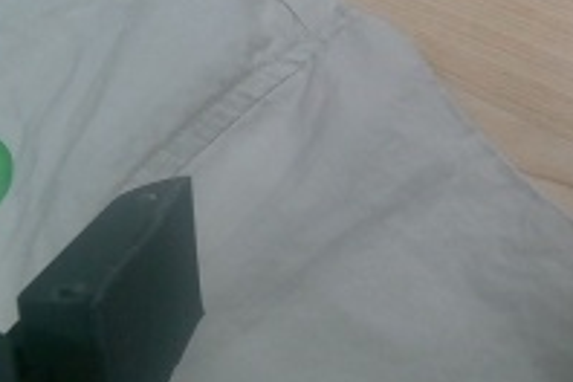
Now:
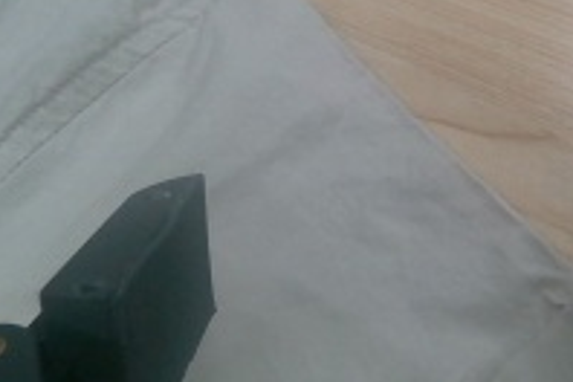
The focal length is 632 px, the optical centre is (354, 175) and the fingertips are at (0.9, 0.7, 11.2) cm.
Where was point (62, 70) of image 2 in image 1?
[181, 113]
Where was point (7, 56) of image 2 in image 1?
[129, 97]
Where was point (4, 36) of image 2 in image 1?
[125, 76]
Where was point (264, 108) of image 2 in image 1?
[378, 159]
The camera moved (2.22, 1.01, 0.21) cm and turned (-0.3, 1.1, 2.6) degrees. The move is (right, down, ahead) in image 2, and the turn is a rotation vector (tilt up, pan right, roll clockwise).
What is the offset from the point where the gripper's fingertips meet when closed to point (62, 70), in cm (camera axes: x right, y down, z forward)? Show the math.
In image 1: (181, 113)
Lens distortion: small
Without the rotation = (181, 113) rotated by (0.3, -1.1, -2.6) degrees = (165, 118)
Shift in x = 165 - 62 = 103 px
Pixels from centre = 165 - 354 = -189 px
Depth = (focal length * move right - pixels from centre * move ahead) / shift = (632 * 2.22 - (-189) * 0.21) / 103 = (1403.04 - (-39.69)) / 103 = 1442.73 / 103 = 14.0 cm
Right of the camera = (x - centre x) * depth / focal length = (62 - 354) * 14.0 / 632 = -6.5 cm
Down from the camera = (y - centre y) * depth / focal length = (70 - 175) * 14.0 / 632 = -2.3 cm
Offset = (right, down, depth) - fingertips = (-6.5, -2.3, 14.0) - (0.9, 0.7, 11.2) = (-7.4, -3.0, 2.8) cm
Between the fingers? no
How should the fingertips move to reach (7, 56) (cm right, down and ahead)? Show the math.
In image 1: (129, 97)
Lens distortion: small
Without the rotation = (129, 97) rotated by (0.3, -1.1, -2.6) degrees = (112, 104)
Shift in x = 112 - 7 = 105 px
Pixels from centre = 112 - 354 = -242 px
Depth = (focal length * move right - pixels from centre * move ahead) / shift = (632 * 2.22 - (-242) * 0.21) / 105 = (1403.04 - (-50.82)) / 105 = 1453.86 / 105 = 13.8 cm
Right of the camera = (x - centre x) * depth / focal length = (7 - 354) * 13.8 / 632 = -7.6 cm
Down from the camera = (y - centre y) * depth / focal length = (56 - 175) * 13.8 / 632 = -2.6 cm
Offset = (right, down, depth) - fingertips = (-7.6, -2.6, 13.8) - (0.9, 0.7, 11.2) = (-8.5, -3.3, 2.6) cm
Between the fingers? no
